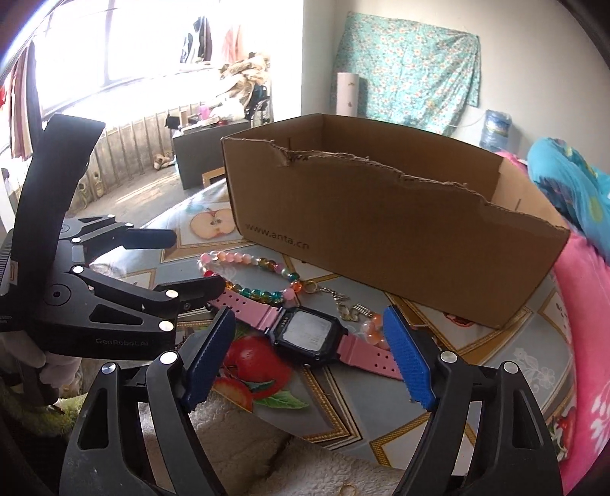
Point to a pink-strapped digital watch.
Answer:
[309,332]

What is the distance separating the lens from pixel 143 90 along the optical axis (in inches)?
56.07

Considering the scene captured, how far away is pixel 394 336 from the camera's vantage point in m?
0.10

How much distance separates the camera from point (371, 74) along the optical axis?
1.59 metres

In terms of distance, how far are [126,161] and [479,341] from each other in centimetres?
266.5

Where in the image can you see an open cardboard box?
(381, 225)

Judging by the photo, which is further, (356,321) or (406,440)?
(356,321)

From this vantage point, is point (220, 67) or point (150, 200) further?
point (220, 67)

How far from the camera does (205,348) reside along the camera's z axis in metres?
0.08

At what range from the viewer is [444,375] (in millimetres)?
63

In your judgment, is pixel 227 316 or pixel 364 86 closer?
pixel 227 316

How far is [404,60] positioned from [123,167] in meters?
2.76

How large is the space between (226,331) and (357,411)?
0.11 metres

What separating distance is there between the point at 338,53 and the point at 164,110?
1.81 m

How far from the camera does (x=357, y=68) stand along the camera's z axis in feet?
5.29

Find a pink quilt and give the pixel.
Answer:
[587,343]

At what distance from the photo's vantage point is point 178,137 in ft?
3.88

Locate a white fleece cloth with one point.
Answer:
(267, 450)

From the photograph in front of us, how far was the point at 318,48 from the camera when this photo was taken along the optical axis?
4.712 ft

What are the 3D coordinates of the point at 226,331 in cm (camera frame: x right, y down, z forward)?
(-3.9, 3.7, 9.7)

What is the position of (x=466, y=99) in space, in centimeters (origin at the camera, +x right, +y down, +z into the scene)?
(125.6, -123.0, 129.2)

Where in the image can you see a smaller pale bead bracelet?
[372, 330]
